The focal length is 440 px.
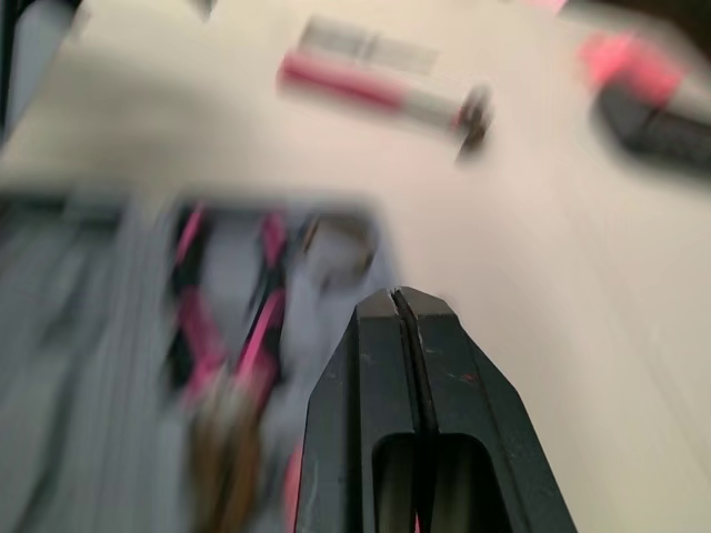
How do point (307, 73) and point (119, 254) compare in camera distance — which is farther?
point (307, 73)

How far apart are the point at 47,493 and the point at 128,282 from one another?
0.09 meters

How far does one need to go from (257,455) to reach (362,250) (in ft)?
0.39

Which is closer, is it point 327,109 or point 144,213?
point 144,213

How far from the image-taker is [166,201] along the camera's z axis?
240 mm

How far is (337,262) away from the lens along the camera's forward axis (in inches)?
9.39

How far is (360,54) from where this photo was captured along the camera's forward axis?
38.5 cm

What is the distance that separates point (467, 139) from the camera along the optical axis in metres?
0.35

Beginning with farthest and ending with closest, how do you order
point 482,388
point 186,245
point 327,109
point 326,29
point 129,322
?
point 326,29
point 327,109
point 186,245
point 129,322
point 482,388

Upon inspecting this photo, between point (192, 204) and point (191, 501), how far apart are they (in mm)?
145

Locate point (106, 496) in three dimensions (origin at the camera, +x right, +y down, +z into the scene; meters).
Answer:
(-0.087, 0.080, 0.149)

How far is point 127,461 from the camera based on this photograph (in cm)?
15.7

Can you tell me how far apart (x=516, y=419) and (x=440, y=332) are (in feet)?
0.06

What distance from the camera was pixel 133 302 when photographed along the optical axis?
0.628 ft

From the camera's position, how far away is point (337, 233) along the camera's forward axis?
24.9cm

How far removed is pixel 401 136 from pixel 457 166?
0.05 meters

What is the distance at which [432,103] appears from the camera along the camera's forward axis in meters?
0.37

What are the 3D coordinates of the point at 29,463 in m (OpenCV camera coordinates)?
(-0.115, 0.069, 0.150)

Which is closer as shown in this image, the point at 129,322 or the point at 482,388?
the point at 482,388

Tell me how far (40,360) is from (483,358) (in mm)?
182

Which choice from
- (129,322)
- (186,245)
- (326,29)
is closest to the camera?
(129,322)

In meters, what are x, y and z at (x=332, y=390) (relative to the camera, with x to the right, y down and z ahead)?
(-0.004, 0.019, 0.065)

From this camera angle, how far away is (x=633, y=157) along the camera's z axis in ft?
1.34
